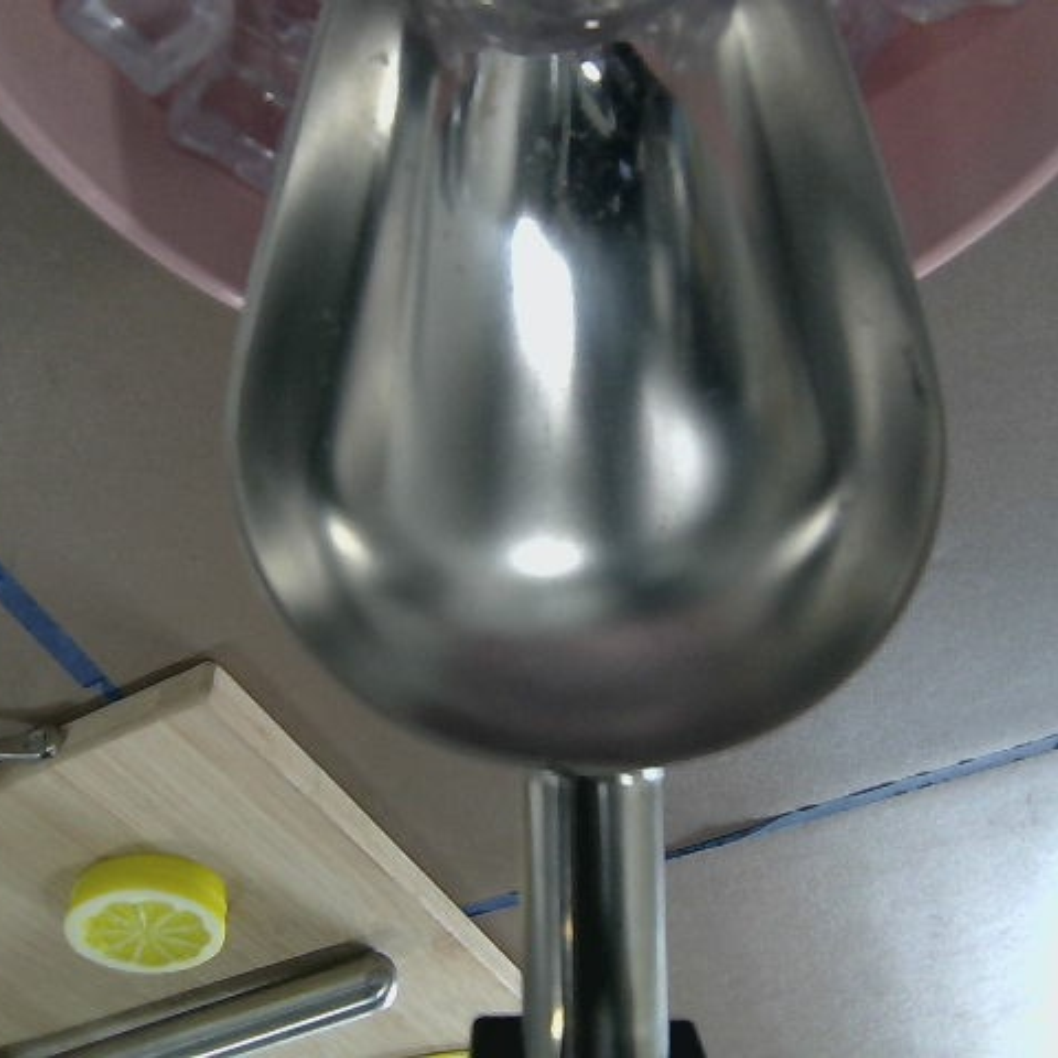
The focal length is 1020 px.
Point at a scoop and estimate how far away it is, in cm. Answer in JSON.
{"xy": [585, 422], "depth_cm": 9.8}
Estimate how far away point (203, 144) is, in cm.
17.8
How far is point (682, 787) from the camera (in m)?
0.419
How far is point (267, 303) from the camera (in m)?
0.114
